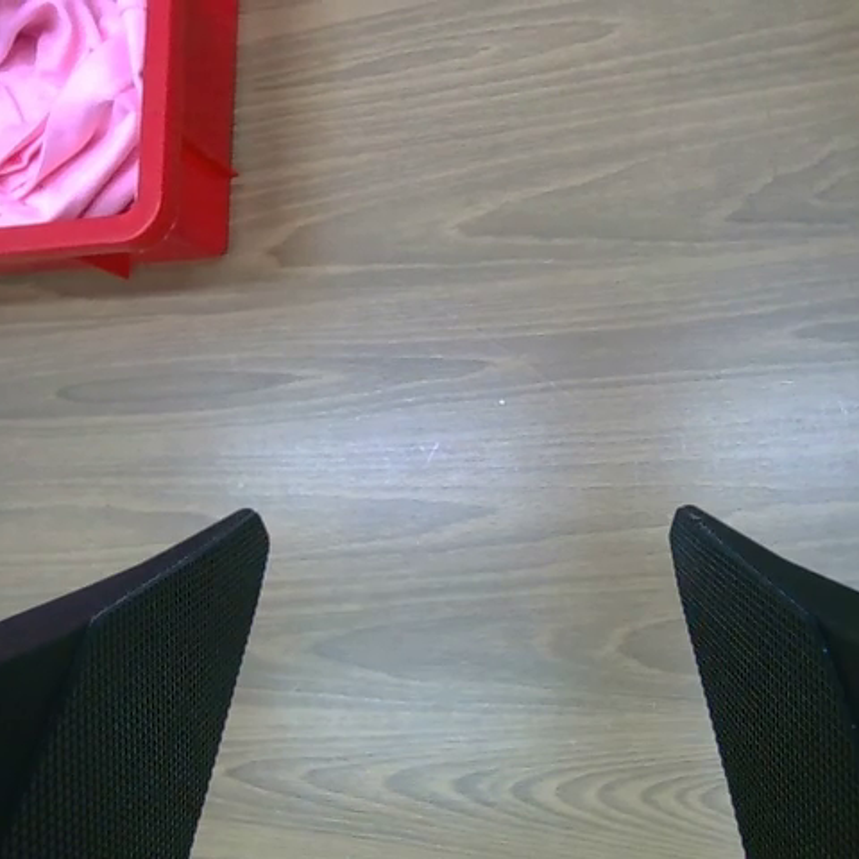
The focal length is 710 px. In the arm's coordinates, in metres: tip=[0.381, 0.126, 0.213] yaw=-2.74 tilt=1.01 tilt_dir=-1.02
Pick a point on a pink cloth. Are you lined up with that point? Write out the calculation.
Pink cloth: at (27, 85)
Spot straight below the gripper: (575, 519)
Error right in the picture: about -0.317 m
Error up in the picture: about 0.262 m
Picture right, in the arm's axes = (cos(yaw), sin(yaw)) = (cos(-2.74), sin(-2.74)) = (-0.920, -0.391)
Picture up, in the arm's axes = (-sin(yaw), cos(yaw)) = (0.391, -0.920)
Move = error right * picture right + error up * picture up = -0.317 * (-0.920, -0.391) + 0.262 * (0.391, -0.920) = (0.394, -0.117) m
Goal = tip + move = (0.381, 0.126) + (0.394, -0.117) = (0.775, 0.009) m
Length of the move = sqrt(0.394^2 + (-0.117)^2) = 0.411 m
Lined up (within 0.02 m)? 0.411 >= 0.02, so no
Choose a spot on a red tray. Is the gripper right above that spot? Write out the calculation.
Red tray: at (174, 219)
Spot straight below the gripper: (575, 519)
Error right in the picture: about -0.170 m
Error up in the picture: about 0.140 m
Picture right, in the arm's axes = (cos(yaw), sin(yaw)) = (cos(-2.74), sin(-2.74)) = (-0.920, -0.391)
Picture up, in the arm's axes = (-sin(yaw), cos(yaw)) = (0.391, -0.920)
Move = error right * picture right + error up * picture up = -0.170 * (-0.920, -0.391) + 0.140 * (0.391, -0.920) = (0.211, -0.062) m
Goal = tip + move = (0.381, 0.126) + (0.211, -0.062) = (0.592, 0.064) m
Length of the move = sqrt(0.211^2 + (-0.062)^2) = 0.220 m
Lined up (within 0.02 m)? 0.220 >= 0.02, so no
